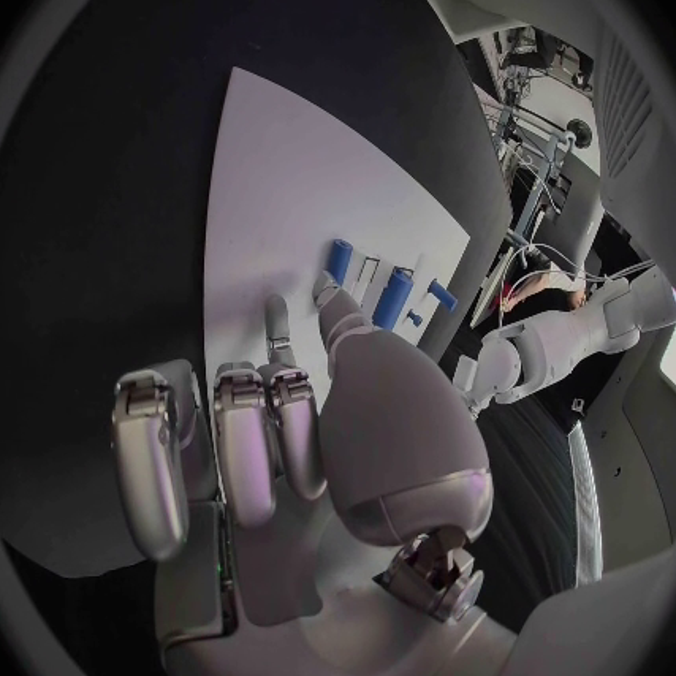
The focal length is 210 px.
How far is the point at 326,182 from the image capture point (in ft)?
0.391

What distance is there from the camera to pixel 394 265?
207 millimetres

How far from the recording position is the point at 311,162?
0.106 meters

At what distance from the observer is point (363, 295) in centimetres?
19.6

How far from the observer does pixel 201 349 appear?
125 millimetres

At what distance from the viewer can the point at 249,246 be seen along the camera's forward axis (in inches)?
4.35

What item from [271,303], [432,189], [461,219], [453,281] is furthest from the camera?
[453,281]

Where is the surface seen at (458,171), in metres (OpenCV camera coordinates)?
(0.142, -0.157, 0.199)

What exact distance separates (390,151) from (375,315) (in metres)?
0.117

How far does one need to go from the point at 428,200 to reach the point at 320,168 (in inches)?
5.21

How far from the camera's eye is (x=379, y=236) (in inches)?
6.80

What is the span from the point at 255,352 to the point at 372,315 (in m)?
0.112

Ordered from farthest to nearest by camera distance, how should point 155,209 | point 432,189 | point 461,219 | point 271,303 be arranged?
point 461,219
point 432,189
point 271,303
point 155,209

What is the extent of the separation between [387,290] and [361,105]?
12.3 cm

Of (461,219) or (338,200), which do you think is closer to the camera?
(338,200)

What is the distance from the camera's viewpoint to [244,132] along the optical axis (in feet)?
0.254

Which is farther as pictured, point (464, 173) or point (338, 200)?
point (464, 173)

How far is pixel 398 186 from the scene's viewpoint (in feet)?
0.511

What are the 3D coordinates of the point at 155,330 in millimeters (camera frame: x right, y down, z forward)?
(-106, -4, 97)

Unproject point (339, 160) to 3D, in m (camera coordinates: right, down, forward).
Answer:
(0.001, -0.089, 0.116)

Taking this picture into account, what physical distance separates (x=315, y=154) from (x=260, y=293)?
0.077 m

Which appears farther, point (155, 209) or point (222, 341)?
point (222, 341)

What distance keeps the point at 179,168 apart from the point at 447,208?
0.862ft
